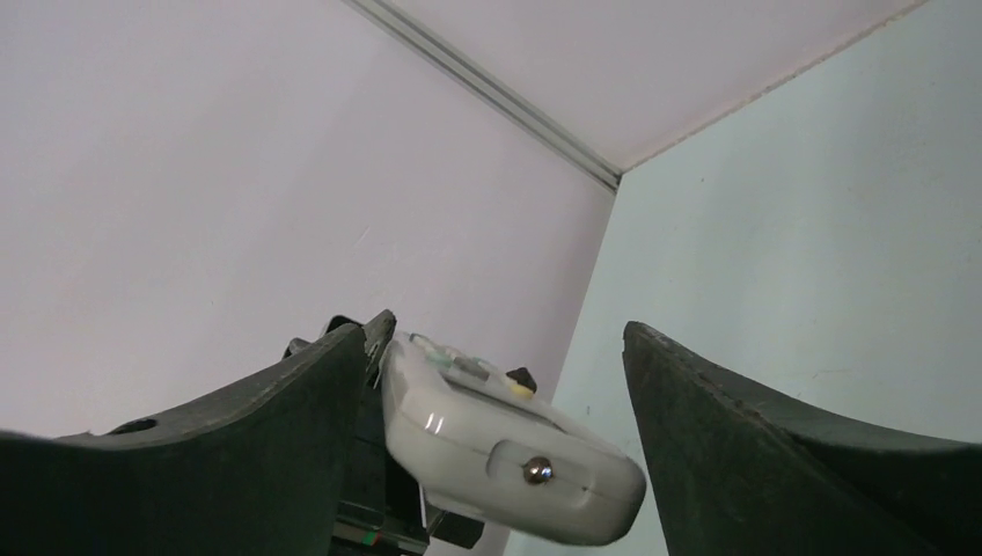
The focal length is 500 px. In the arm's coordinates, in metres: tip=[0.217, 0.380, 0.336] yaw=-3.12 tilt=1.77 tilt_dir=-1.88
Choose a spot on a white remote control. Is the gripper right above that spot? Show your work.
White remote control: at (506, 463)
Spot straight below the gripper: below the image
Offset right in the image ≈ 0.024 m
Offset up in the image ≈ -0.072 m, ignoring height (the point only appears above the landing spot because of the viewpoint)
Image right, in the arm's axes = (cos(yaw), sin(yaw)) = (cos(-3.12), sin(-3.12)) = (-1.000, -0.022)
Image up, in the arm's axes = (-sin(yaw), cos(yaw)) = (0.022, -1.000)
Move = offset right × image right + offset up × image up = 0.024 × (-1.000, -0.022) + (-0.072) × (0.022, -1.000) = (-0.026, 0.071) m
New position = tip + move = (0.217, 0.380) + (-0.026, 0.071) = (0.191, 0.451) m
Distance to move = √((-0.026)² + 0.071²) = 0.076 m
Lined up (within 0.02 m)? 0.076 ≥ 0.02, so no
